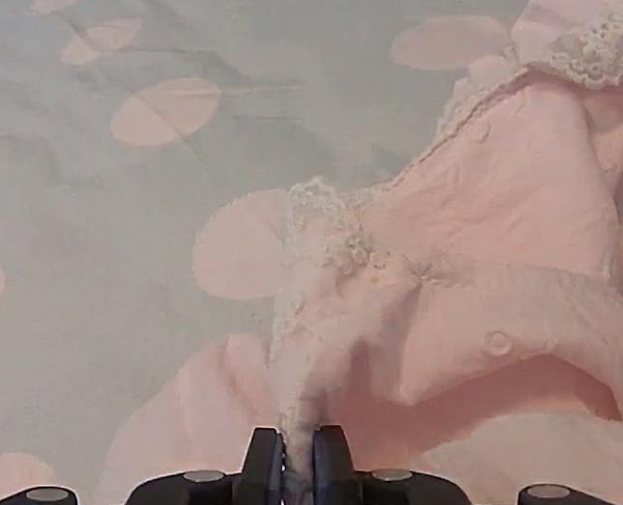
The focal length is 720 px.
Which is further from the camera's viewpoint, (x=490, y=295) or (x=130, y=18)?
(x=130, y=18)

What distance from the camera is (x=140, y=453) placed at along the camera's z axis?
0.917 ft

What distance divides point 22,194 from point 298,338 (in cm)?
32.3

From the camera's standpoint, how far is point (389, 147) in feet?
1.210

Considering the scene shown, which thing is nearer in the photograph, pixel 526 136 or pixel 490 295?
pixel 490 295

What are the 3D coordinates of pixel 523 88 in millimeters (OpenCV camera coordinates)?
(71, -55, 229)

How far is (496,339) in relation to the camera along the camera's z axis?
0.162 metres

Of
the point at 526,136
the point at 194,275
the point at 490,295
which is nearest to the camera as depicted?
the point at 490,295

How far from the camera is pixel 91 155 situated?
17.06 inches

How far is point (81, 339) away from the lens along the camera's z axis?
33.0 cm

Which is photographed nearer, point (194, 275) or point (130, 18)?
point (194, 275)

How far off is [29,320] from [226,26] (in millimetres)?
265

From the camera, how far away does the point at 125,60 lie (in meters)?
0.510

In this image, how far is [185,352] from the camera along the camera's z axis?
0.310 metres

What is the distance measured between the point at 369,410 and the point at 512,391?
0.037m

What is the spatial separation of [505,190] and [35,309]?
251 millimetres

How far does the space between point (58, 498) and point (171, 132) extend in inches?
14.04

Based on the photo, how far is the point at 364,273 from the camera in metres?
0.173

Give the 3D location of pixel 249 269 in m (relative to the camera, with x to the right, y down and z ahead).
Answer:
(-0.029, 0.008, 0.333)

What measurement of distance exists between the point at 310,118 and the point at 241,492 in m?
0.315

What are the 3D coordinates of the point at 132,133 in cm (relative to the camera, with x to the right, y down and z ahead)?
(-11.2, -7.5, 43.8)

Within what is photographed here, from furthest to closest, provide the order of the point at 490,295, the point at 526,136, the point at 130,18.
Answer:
the point at 130,18, the point at 526,136, the point at 490,295

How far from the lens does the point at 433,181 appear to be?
0.716 ft
